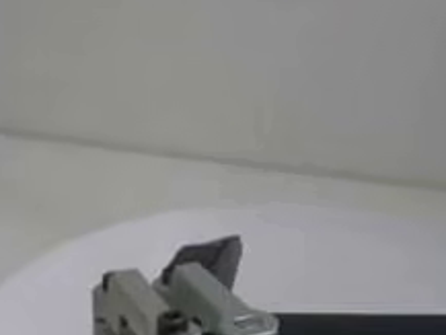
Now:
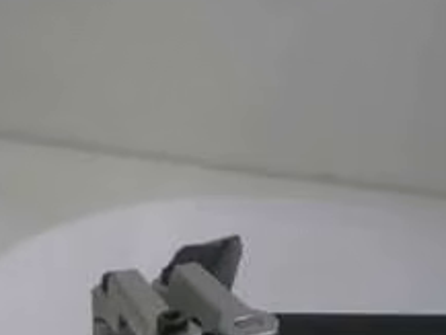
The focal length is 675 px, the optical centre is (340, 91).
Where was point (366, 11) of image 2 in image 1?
[386, 7]
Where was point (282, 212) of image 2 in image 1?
[297, 221]
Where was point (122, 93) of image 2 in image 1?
[140, 92]
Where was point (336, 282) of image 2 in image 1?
[350, 297]
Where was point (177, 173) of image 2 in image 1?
[195, 173]
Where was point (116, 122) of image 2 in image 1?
[134, 120]
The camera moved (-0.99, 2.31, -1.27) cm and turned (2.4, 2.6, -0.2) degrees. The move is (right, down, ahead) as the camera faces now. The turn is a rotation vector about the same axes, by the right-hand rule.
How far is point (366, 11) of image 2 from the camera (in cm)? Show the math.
In image 1: (386, 7)
Lens distortion: small
Without the rotation = (386, 7) rotated by (-2.4, -2.6, 0.2) degrees = (355, 36)
Shift in y = 36 - 11 = 25 px
Pixels from centre = 36 - 91 = -55 px
Depth = (focal length × move down - pixels from centre × move ahead) / shift = (675 × 2.31 - (-55) × (-1.27)) / 25 = (1559.25 - 69.85) / 25 = 1489.4 / 25 = 59.6 cm
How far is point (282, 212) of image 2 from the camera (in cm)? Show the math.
In image 1: (297, 221)
Lens distortion: small
Without the rotation = (297, 221) rotated by (-2.4, -2.6, 0.2) degrees = (265, 251)
Shift in y = 251 - 212 = 39 px
Pixels from centre = 251 - 91 = 160 px
Depth = (focal length × move down - pixels from centre × move ahead) / shift = (675 × 2.31 - 160 × (-1.27)) / 39 = (1559.25 - (-203.2)) / 39 = 1762.45 / 39 = 45.2 cm
